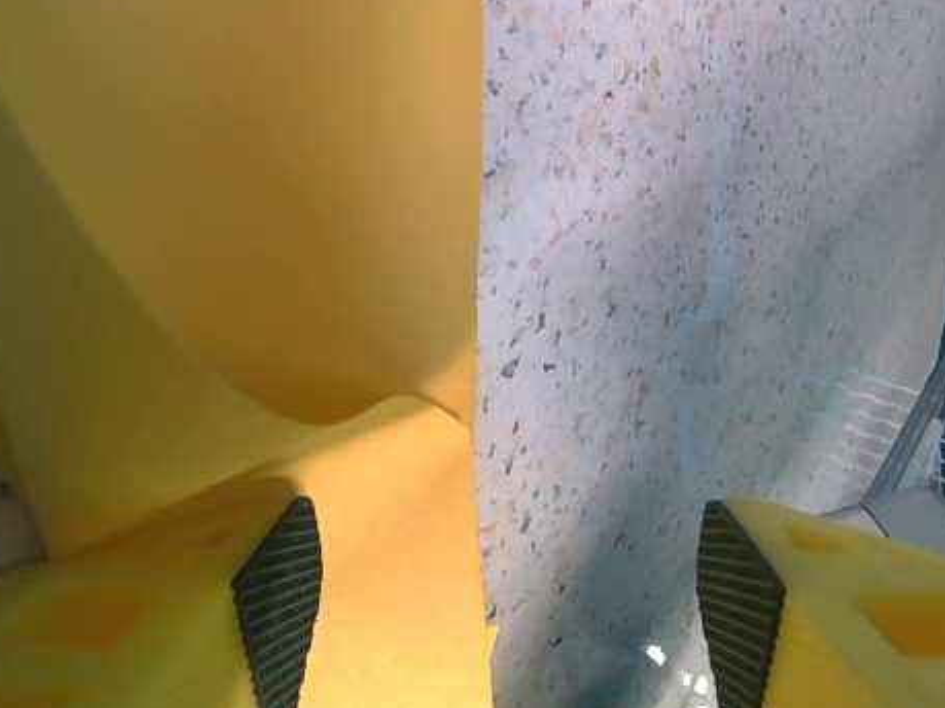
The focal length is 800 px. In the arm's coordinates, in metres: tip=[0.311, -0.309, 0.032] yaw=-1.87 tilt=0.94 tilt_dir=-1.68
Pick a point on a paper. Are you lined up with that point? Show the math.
Paper: pixel (206, 157)
Spot straight below the gripper: (379, 470)
Offset right in the picture: about -0.019 m
Offset up in the picture: about 0.044 m
Picture right, in the arm's axes = (cos(yaw), sin(yaw)) = (cos(-1.87), sin(-1.87)) = (-0.295, -0.956)
Picture up, in the arm's axes = (-sin(yaw), cos(yaw)) = (0.956, -0.295)
Move = offset right * picture right + offset up * picture up = -0.019 * (-0.295, -0.956) + 0.044 * (0.956, -0.295) = (0.048, 0.005) m
Goal = tip + move = (0.311, -0.309) + (0.048, 0.005) = (0.359, -0.304) m
Distance to move = sqrt(0.048^2 + 0.005^2) = 0.048 m
Lined up (within 0.02 m)? 0.048 >= 0.02, so no
